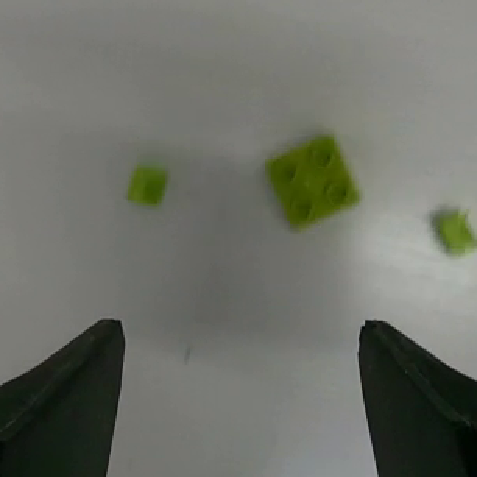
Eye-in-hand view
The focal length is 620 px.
Q1. Where along the depth axis is the tiny yellow-green lego at pixel (455, 237), counting from the camera? [millimeters]
A1. 265 mm.

Q2. How wide is the small yellow-green plastic brick at pixel (310, 178) from the gripper's point of view? [millimeters]
A2. 30 mm.

Q3. Tell me how far it is between the small yellow-green plastic brick at pixel (310, 178) and the tiny yellow-green lego at pixel (455, 237). [millimeters]
A3. 69 mm.

Q4. What depth does the camera see the small yellow-green plastic brick at pixel (310, 178) at? [millimeters]
A4. 254 mm.

